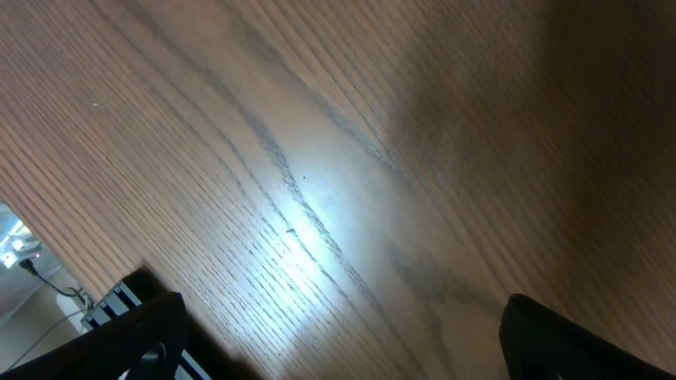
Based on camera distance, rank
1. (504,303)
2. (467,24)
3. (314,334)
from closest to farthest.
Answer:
(467,24) < (504,303) < (314,334)

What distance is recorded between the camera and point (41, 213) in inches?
10.85

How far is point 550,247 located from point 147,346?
8.90 inches

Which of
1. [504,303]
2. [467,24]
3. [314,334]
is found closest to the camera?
[467,24]

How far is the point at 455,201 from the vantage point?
22.1cm

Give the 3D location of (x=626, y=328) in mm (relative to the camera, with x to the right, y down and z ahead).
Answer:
(184, 89, 219)

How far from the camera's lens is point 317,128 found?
0.745ft

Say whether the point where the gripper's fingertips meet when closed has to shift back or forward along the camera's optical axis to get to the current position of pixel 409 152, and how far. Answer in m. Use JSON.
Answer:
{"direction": "forward", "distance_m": 0.125}

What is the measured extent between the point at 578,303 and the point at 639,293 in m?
0.035

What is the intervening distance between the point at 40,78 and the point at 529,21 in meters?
0.339

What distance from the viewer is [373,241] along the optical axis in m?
0.235

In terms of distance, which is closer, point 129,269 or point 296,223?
point 296,223

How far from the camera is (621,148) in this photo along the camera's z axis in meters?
0.200

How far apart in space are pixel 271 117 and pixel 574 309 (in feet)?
0.775

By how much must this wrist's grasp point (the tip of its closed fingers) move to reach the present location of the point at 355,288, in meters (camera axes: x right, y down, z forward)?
(0.011, 0.036, 0.148)

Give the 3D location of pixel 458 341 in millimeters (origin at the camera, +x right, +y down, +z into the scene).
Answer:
(83, 105, 239)

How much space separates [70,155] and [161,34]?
0.121 m

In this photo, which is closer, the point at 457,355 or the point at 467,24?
the point at 467,24

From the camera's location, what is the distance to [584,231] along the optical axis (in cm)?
21.2

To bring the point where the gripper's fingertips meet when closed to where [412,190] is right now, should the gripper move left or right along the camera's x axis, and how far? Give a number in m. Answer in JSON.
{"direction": "right", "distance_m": 0.048}

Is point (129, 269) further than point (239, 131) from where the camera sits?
Yes

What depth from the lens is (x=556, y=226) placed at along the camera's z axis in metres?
0.214

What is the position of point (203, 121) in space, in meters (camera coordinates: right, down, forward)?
(-0.096, -0.048, 0.239)

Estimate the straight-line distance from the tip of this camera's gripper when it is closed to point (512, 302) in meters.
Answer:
0.047

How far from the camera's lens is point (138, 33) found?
0.235 meters

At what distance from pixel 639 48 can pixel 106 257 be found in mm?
389

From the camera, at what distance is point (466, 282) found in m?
0.230
